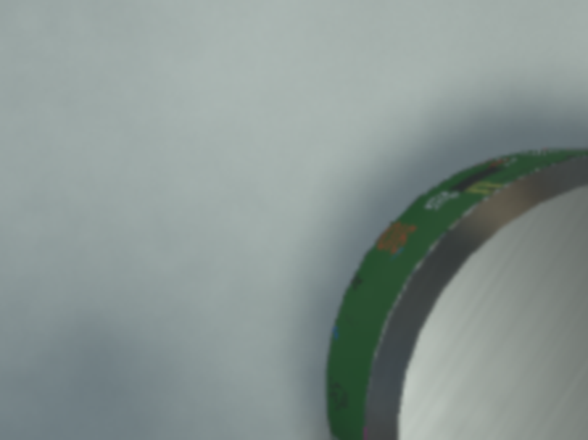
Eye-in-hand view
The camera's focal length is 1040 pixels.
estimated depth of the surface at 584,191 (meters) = 0.163
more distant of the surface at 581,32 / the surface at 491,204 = surface at 581,32
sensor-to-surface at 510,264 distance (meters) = 0.161
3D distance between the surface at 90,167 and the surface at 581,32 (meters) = 0.094
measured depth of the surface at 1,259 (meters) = 0.179
